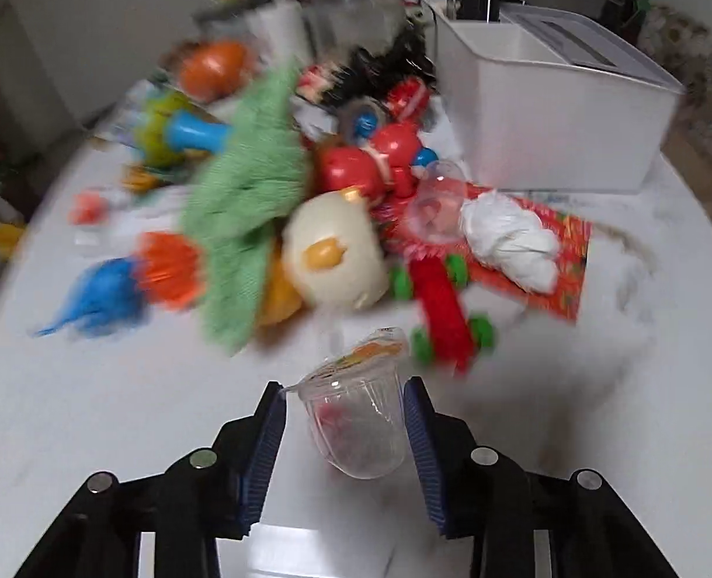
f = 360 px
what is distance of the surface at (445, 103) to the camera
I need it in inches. That's 11.5 inches.
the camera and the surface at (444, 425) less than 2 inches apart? No.
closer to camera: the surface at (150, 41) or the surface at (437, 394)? The surface at (437, 394) is closest.
